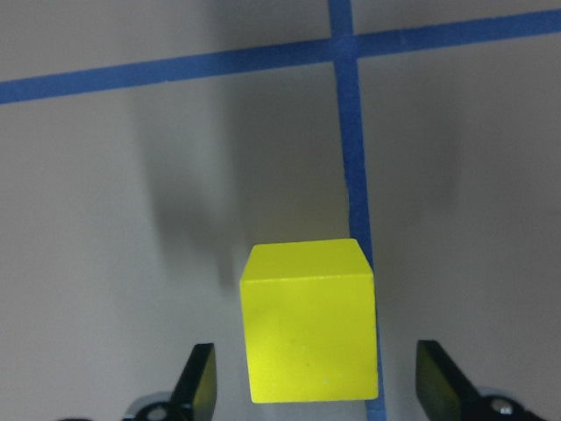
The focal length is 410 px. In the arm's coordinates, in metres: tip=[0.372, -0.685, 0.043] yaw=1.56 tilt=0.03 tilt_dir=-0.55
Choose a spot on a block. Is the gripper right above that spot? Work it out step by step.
Block: at (307, 291)
Going straight down, the gripper lands at: (314, 357)
Error right in the image ≈ -0.003 m
Error up in the image ≈ 0.030 m
Image right, in the arm's axes = (cos(yaw), sin(yaw)) = (cos(1.56), sin(1.56)) = (0.011, 1.000)
Image up, in the arm's axes = (-sin(yaw), cos(yaw)) = (-1.000, 0.011)
Move = error right × image right + error up × image up = -0.003 × (0.011, 1.000) + 0.030 × (-1.000, 0.011) = (-0.030, -0.003) m
New position = tip + move = (0.372, -0.685) + (-0.030, -0.003) = (0.342, -0.688) m
Distance to move = √((-0.030)² + (-0.003)²) = 0.030 m
Lined up (within 0.02 m)? 0.030 ≥ 0.02, so no
